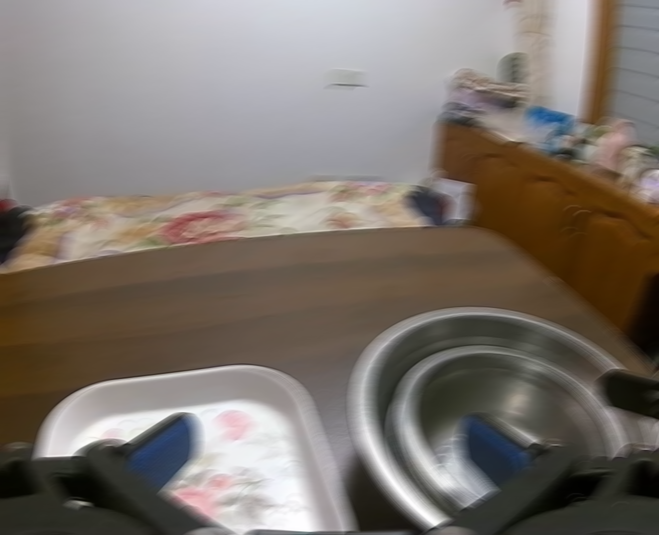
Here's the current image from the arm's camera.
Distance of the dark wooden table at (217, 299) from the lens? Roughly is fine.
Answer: roughly 0.4m
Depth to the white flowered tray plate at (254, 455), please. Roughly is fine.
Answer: roughly 0.2m
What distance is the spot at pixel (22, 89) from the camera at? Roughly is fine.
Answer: roughly 1.6m
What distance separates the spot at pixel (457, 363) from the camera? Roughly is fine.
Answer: roughly 0.2m
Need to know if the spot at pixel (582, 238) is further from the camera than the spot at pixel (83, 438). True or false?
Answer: true
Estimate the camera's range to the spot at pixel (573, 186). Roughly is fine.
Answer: roughly 1.4m
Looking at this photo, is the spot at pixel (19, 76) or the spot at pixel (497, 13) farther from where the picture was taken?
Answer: the spot at pixel (497, 13)
